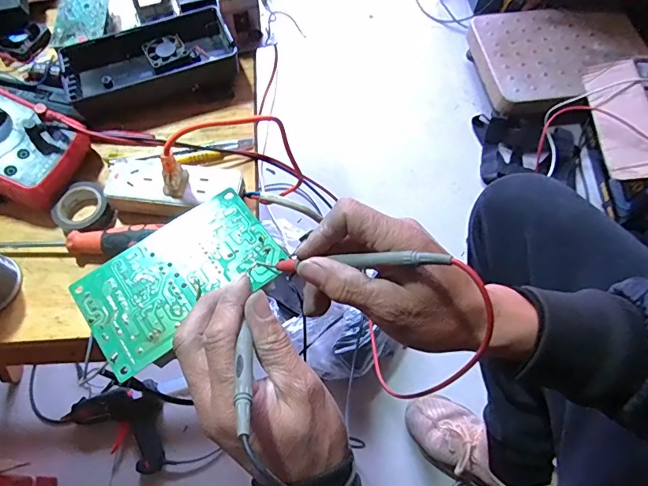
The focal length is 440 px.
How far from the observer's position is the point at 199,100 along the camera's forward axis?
1.488 ft

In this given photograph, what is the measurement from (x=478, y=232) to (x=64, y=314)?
1.515 ft

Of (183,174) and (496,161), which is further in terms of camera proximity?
(496,161)

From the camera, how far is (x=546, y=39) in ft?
3.764

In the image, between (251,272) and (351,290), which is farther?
(251,272)

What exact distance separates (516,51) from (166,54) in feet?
3.207

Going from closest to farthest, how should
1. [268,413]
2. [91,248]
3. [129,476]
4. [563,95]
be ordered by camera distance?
1. [268,413]
2. [91,248]
3. [129,476]
4. [563,95]

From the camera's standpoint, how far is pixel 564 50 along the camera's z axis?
3.710 feet

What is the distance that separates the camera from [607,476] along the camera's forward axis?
15.23 inches

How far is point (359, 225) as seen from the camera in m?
0.289

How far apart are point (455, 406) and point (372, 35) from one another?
1.015 meters

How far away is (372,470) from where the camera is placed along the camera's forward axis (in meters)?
0.780

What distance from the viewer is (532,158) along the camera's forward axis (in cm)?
108.7

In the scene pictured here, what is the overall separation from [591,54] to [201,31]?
3.417ft

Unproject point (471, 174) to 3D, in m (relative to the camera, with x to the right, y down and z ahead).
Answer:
(0.341, -0.159, 1.060)

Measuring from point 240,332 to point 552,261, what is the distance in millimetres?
377

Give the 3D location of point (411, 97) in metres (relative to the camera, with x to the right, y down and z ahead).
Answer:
(0.229, -0.385, 1.188)

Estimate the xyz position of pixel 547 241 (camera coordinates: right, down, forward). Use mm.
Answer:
(244, -2, 506)

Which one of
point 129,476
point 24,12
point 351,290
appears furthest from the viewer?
point 129,476

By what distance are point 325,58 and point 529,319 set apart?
1085mm

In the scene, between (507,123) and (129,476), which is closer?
(129,476)

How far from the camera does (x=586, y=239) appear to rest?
50.2 centimetres

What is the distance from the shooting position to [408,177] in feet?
3.488
